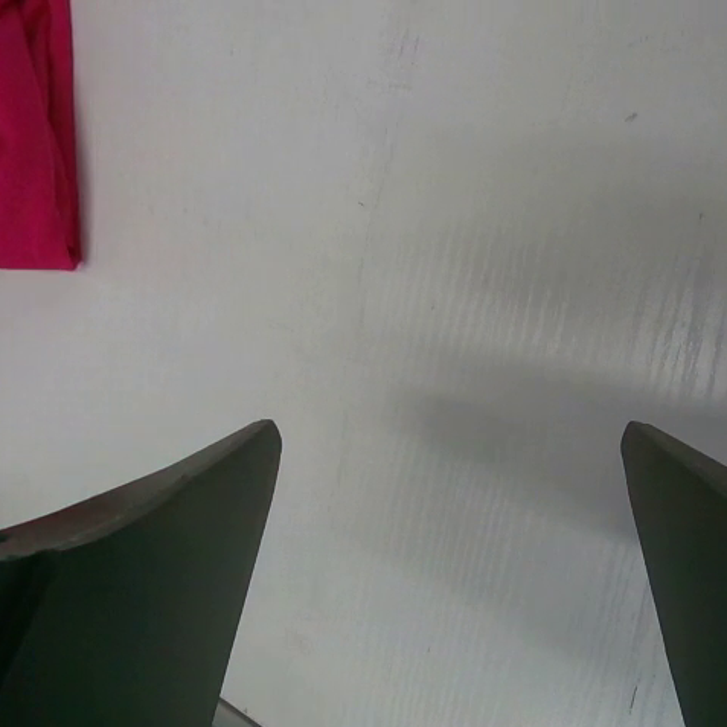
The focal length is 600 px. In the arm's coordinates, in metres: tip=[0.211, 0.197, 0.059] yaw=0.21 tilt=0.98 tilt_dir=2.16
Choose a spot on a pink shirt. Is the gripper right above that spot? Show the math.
Pink shirt: pixel (20, 137)
Spot straight below the gripper: (519, 427)
Gap right in the image ≈ -0.252 m
Gap up in the image ≈ 0.134 m
Image right, in the arm's axes = (cos(yaw), sin(yaw)) = (cos(0.21), sin(0.21)) = (0.978, 0.208)
Image up, in the arm's axes = (-sin(yaw), cos(yaw)) = (-0.208, 0.978)
Move = gap right · image right + gap up · image up = -0.252 · (0.978, 0.208) + 0.134 · (-0.208, 0.978) = (-0.274, 0.079) m
New position = tip + move = (0.211, 0.197) + (-0.274, 0.079) = (-0.063, 0.276) m
Distance to move = √((-0.274)² + 0.079²) = 0.285 m
Lined up (within 0.02 m)? 0.285 ≥ 0.02, so no
